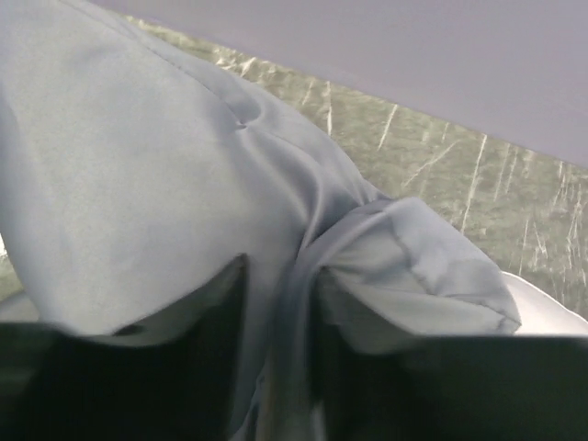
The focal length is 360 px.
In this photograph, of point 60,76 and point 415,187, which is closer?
point 60,76

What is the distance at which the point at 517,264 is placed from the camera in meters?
0.48

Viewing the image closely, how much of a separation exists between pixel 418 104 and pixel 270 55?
0.19 meters

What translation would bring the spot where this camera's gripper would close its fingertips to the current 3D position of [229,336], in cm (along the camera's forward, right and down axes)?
(-3.2, -1.5, 2.0)

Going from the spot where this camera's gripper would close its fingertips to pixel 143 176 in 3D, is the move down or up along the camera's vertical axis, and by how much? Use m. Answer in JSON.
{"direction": "up", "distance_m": 0.045}

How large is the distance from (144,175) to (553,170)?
1.893 feet

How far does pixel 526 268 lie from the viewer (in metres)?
0.49

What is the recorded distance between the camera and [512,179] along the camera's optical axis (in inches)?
19.44

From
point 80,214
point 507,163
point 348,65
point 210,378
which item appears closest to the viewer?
point 210,378

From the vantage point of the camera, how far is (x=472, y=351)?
32 millimetres

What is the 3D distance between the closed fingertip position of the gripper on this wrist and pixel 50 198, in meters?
0.16

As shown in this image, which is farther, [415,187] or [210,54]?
[415,187]

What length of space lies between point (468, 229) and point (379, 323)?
0.42 metres

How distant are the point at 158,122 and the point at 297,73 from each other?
204mm

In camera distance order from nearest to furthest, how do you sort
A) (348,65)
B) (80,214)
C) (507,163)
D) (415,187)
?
(80,214) → (348,65) → (415,187) → (507,163)

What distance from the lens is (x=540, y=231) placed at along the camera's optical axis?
0.51 meters

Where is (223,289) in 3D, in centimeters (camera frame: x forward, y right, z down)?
(11.1, -2.1, 2.1)

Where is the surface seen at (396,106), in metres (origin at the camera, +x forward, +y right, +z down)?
(0.427, 0.124, -0.139)

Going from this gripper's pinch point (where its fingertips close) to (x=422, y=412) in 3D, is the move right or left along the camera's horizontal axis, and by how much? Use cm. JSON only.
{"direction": "right", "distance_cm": 1.9}

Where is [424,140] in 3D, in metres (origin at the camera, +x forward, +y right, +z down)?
(0.439, 0.162, -0.101)

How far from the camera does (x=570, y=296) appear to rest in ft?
1.70

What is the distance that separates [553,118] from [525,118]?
1.17 inches

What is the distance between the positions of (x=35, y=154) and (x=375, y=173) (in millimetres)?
314

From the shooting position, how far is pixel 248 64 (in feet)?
1.18

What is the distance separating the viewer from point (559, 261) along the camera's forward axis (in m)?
0.52

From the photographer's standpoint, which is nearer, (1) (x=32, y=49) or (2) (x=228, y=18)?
(1) (x=32, y=49)

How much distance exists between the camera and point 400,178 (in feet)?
1.37
